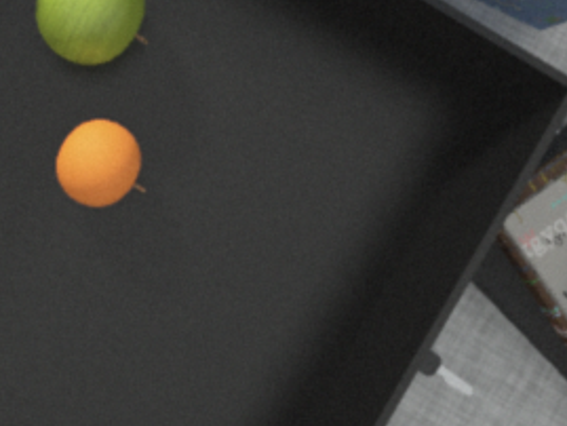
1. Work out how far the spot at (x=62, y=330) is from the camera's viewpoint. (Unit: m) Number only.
0.661
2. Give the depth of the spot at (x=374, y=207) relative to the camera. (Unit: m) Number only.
0.696
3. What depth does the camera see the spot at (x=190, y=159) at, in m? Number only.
0.671
